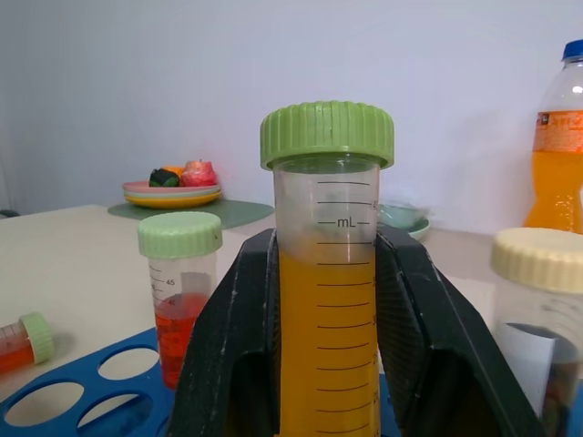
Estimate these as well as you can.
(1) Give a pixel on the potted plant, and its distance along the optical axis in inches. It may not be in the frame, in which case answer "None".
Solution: None
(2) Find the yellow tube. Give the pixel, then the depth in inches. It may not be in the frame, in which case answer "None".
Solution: (328, 310), 3.3 in
